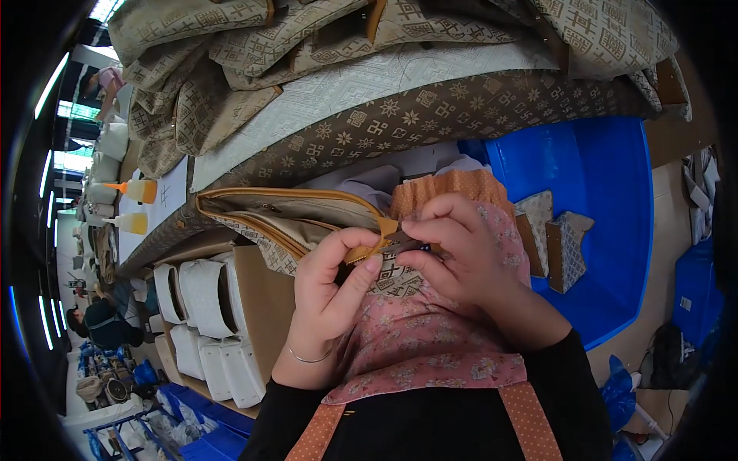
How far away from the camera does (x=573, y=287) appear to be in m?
0.693

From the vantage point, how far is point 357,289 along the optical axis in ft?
0.613

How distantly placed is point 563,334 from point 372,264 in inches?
11.50

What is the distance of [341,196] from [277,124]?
0.654 ft

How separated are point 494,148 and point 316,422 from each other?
20.31 inches

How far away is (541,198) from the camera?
71.2 centimetres

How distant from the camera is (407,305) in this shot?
380 millimetres

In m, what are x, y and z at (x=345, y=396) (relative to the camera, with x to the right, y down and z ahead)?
(-0.029, 0.181, 0.217)

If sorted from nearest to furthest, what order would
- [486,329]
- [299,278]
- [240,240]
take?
[299,278] < [486,329] < [240,240]

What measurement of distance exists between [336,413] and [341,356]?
18.4 centimetres

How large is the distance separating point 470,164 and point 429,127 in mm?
140

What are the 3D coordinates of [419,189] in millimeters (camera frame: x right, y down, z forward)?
(93, -88, 447)

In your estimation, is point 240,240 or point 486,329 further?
point 240,240

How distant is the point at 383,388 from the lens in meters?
0.206

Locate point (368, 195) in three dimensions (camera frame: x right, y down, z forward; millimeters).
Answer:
(-7, -73, 439)

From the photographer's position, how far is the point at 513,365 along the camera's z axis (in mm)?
188

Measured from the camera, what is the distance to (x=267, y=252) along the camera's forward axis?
423 millimetres

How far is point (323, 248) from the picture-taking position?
0.185m

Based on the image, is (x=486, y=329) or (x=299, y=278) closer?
(x=299, y=278)

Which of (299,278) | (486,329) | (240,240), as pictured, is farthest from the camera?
(240,240)

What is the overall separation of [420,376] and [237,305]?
607mm

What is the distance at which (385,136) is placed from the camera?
0.308 m
